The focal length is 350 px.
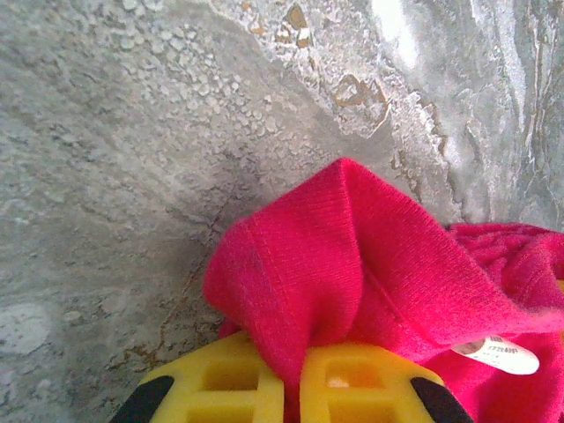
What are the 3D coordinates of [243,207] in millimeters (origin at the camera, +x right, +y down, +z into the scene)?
(-10, -1, 83)

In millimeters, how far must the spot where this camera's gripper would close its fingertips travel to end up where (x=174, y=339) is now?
30

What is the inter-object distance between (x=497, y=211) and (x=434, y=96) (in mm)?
79

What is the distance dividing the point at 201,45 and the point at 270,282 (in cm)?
4.9

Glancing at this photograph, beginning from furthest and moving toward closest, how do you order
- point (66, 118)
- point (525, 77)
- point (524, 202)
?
point (524, 202)
point (525, 77)
point (66, 118)

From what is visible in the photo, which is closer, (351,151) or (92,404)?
(92,404)

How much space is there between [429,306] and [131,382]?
0.067m

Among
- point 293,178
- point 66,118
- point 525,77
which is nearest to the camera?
point 66,118

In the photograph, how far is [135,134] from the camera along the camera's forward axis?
0.066 metres

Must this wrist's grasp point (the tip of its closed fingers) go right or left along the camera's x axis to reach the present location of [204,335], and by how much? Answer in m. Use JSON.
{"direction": "left", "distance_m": 0.021}

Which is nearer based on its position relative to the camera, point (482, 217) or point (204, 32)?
point (204, 32)

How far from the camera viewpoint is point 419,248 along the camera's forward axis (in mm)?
70

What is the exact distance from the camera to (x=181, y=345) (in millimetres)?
82

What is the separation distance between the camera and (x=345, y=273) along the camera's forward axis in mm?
68

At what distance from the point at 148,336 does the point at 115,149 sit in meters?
0.041

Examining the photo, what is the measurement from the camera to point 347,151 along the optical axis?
9.8cm

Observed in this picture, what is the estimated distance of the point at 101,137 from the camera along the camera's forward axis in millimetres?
63

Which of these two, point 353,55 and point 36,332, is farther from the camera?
point 353,55

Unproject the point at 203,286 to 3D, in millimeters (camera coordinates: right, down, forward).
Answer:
(-18, 16, 76)

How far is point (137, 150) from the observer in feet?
0.218

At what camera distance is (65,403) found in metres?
0.070

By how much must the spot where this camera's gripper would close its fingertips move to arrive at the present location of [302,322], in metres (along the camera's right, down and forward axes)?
(0.002, -0.014, -0.026)

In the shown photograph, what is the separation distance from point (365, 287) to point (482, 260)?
0.079m

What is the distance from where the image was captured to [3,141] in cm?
5.5

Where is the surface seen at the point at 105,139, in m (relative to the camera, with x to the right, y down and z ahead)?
(-0.033, -0.013, 0.063)

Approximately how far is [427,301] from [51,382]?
77 millimetres

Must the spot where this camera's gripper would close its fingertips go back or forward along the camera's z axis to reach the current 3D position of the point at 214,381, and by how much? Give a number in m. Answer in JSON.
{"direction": "back", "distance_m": 0.025}
